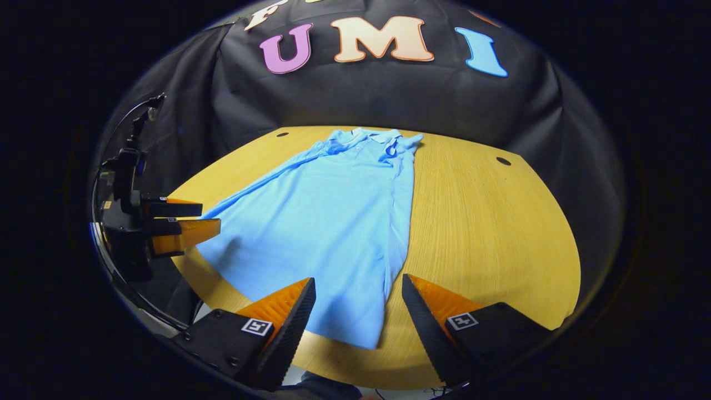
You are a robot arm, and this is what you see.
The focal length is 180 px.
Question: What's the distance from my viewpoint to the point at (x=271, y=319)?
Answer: Estimated at 7 cm.

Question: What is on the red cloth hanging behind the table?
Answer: The cloth is black; it has colourful letters on it.

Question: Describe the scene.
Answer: A light blue garment with a collar lies spread out on a wooden table with rounded edges. Black fabric hangs behind it, with colourful letters attached near the top. Gripper jaws with orange and black parts reach in from the bottom and the left.

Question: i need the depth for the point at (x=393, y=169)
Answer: Roughly 37 cm.

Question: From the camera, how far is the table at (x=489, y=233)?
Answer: It's 22 cm away.

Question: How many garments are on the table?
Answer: There is one garment on the table.

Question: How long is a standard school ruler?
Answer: About 30 centimetres

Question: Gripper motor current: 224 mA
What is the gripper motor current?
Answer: 224 mA

